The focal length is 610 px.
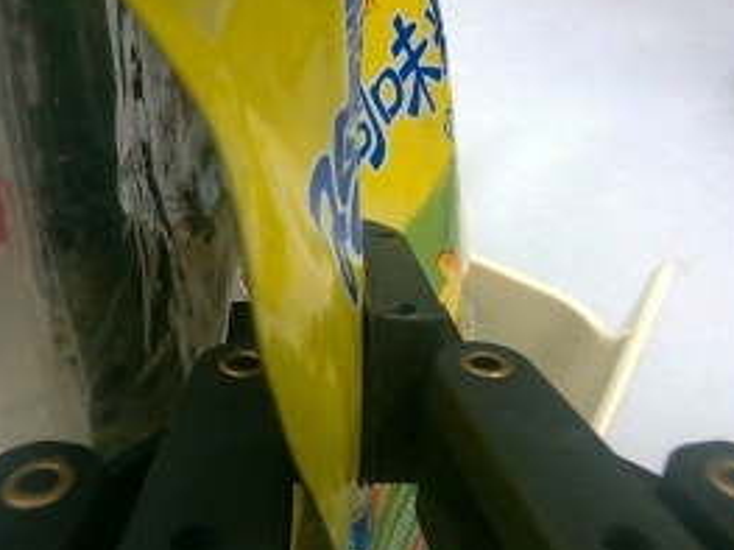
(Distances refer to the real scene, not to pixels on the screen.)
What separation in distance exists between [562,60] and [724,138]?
12.7cm

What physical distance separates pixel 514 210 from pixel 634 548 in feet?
0.846

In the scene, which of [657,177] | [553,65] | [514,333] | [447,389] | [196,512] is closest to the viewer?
[196,512]

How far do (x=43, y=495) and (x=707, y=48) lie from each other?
517 millimetres

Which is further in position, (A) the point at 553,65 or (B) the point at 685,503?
(A) the point at 553,65

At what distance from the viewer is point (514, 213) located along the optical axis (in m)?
0.301

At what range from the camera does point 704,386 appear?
0.737 ft

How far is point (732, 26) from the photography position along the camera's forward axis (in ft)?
1.619

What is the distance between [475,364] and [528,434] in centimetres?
1.6

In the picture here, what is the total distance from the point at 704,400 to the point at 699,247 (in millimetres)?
90

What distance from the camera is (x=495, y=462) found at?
63 millimetres

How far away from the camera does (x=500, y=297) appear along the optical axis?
0.199 meters

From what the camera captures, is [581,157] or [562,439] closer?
[562,439]

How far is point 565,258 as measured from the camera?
27.7 cm

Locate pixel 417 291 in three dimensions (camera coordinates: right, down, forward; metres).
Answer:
(0.007, 0.002, 0.088)

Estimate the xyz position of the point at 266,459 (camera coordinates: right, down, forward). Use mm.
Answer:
(-11, 19, 62)

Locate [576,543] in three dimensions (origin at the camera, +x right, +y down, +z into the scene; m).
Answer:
(0.018, 0.023, 0.053)

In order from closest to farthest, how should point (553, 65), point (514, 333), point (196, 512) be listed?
point (196, 512), point (514, 333), point (553, 65)

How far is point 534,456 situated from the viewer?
6.3cm

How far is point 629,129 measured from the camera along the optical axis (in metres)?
0.366

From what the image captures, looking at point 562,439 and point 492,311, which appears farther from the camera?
point 492,311

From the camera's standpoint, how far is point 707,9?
0.524 m
